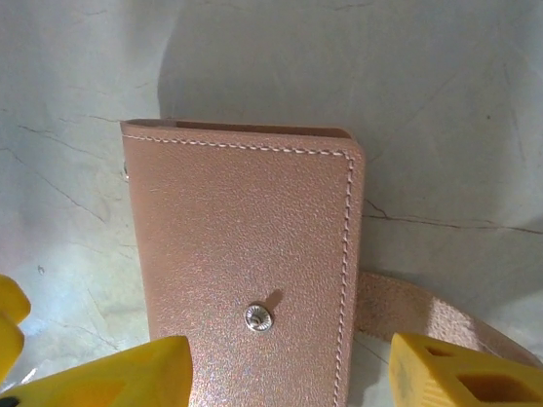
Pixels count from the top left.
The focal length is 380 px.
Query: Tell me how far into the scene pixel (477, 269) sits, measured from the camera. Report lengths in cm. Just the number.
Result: 9.7
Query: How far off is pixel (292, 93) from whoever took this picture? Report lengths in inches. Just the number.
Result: 4.1
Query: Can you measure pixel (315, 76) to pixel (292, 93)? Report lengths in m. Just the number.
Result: 0.008
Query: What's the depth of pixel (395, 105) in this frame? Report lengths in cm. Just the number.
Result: 9.4
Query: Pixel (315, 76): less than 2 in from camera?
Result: no
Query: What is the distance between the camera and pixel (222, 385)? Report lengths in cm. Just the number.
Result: 12.5
